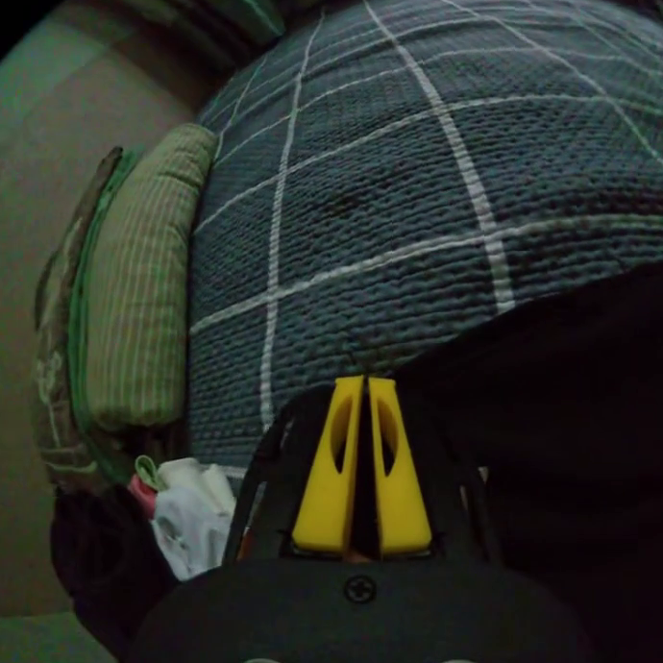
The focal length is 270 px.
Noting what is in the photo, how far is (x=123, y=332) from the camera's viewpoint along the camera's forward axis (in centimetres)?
24.1

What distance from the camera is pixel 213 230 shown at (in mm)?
362

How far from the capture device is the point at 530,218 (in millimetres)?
154

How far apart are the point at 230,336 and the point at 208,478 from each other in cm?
14.5

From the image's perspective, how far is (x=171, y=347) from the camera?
283 mm

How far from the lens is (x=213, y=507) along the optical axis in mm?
183

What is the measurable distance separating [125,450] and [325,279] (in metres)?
0.328

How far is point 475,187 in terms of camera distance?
7.20 inches

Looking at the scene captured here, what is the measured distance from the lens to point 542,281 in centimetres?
14.4

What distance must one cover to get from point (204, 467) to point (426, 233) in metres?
0.314

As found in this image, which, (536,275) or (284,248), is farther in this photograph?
(284,248)

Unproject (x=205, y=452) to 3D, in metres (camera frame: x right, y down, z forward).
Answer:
(-0.144, 0.126, 0.262)

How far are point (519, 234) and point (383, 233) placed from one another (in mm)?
106

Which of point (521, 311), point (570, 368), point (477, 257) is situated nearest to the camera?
point (570, 368)

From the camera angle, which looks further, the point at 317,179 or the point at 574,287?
the point at 317,179

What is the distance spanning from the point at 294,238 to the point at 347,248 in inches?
2.58

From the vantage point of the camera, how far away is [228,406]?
0.255 metres

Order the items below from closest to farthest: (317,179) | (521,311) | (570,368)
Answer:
(570,368), (521,311), (317,179)

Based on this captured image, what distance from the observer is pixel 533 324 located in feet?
0.426

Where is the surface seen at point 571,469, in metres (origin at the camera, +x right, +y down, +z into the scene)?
(0.122, 0.065, 0.089)

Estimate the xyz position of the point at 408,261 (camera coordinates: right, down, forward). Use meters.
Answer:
(0.057, -0.054, 0.198)

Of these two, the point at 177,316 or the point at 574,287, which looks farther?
the point at 177,316

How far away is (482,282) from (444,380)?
0.074 m
